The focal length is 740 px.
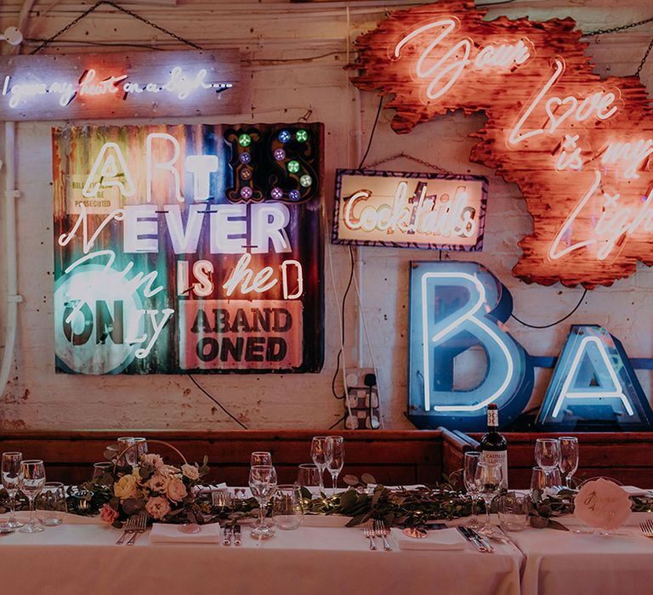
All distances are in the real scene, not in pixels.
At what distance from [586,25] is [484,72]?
0.74m

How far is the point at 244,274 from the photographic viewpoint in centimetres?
467

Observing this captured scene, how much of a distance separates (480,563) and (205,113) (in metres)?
3.36

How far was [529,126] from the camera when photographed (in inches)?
182

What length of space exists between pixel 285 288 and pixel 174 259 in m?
0.73

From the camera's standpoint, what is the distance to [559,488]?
2902 mm

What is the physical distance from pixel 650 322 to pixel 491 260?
1080 millimetres

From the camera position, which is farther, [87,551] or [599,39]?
[599,39]

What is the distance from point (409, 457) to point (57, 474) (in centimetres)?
210

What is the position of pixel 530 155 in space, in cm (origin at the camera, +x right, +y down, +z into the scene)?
(128, -89, 462)

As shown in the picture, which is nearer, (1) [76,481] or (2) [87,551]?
(2) [87,551]

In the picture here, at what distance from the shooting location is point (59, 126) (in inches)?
190

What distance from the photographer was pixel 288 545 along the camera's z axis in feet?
7.80

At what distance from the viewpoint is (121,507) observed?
2584 millimetres

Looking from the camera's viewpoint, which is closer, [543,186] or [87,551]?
[87,551]

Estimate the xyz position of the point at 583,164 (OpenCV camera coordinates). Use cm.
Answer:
(161, -83, 461)

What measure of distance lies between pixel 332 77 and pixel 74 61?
5.43 ft

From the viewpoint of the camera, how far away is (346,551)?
7.65 ft

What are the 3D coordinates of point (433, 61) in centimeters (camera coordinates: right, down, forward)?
(66, -147, 460)

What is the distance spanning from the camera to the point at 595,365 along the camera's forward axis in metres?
4.64

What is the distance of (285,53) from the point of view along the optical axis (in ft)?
15.6
